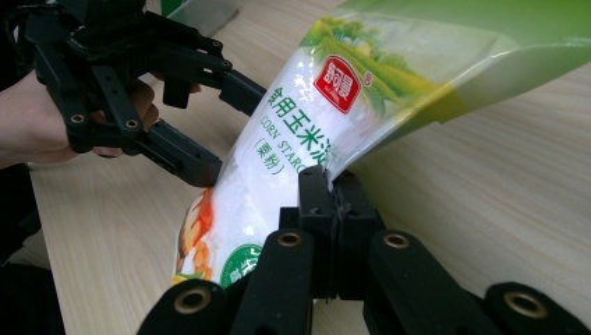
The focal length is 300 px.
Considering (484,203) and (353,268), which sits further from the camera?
(484,203)

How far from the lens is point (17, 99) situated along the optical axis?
0.628 ft

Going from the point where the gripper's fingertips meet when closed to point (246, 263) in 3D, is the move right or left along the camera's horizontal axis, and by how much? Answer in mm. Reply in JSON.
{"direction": "left", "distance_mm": 28}

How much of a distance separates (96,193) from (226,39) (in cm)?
22.5

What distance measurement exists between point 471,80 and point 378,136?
27mm

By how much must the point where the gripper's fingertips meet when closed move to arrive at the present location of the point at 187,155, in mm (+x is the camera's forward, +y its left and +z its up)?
(43, 64, 13)

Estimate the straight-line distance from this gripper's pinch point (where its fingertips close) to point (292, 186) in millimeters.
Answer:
14

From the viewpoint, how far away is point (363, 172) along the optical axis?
0.21 m

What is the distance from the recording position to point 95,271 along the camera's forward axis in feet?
0.82

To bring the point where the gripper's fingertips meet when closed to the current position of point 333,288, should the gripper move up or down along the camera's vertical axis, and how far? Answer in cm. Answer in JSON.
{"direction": "down", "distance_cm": 2.6}

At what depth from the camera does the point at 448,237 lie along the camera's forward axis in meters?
0.17

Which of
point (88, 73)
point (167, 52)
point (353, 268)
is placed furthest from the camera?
point (167, 52)

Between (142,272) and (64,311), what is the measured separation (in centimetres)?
7.3

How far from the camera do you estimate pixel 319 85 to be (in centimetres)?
12.7

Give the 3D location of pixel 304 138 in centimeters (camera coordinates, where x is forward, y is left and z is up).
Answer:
(12.8, -0.4, 1.2)

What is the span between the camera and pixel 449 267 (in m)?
0.17

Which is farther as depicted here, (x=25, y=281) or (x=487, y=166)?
(x=25, y=281)

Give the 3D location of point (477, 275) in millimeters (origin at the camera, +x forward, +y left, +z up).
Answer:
(160, -97, -57)

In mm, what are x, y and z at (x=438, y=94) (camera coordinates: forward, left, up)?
(78, -37, 19)

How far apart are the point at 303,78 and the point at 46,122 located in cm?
16.9

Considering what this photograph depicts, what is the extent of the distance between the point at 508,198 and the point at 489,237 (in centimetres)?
2.7

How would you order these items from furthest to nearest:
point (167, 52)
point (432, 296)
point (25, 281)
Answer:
point (25, 281)
point (167, 52)
point (432, 296)

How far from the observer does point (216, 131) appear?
288 mm

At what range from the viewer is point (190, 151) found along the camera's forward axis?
0.515ft

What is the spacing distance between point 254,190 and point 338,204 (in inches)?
2.61

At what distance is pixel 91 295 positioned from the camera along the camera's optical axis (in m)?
0.24

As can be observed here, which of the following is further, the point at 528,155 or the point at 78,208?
the point at 78,208
